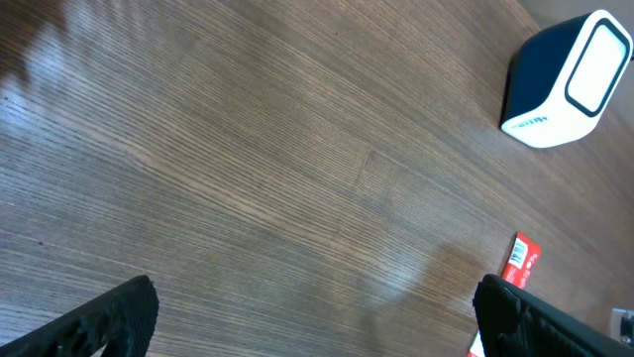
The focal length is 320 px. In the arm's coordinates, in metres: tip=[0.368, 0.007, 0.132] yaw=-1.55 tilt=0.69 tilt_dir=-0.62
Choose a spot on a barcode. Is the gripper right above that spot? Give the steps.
Barcode: pixel (520, 248)
Where the gripper would land: (224, 241)
Gap right in the image ≈ 0.346 m
Gap up in the image ≈ -0.023 m
Image right, in the arm's axes = (cos(yaw), sin(yaw)) = (cos(-1.55), sin(-1.55)) = (0.021, -1.000)
Image up, in the arm's axes = (-sin(yaw), cos(yaw)) = (1.000, 0.021)
Move = gap right × image right + gap up × image up = 0.346 × (0.021, -1.000) + (-0.023) × (1.000, 0.021) = (-0.016, -0.346) m
Target = tip + move = (0.368, 0.007) + (-0.016, -0.346) = (0.352, -0.339) m
Length of the move = √((-0.016)² + (-0.346)²) = 0.346 m
Lined up (within 0.02 m)? 0.346 ≥ 0.02, so no
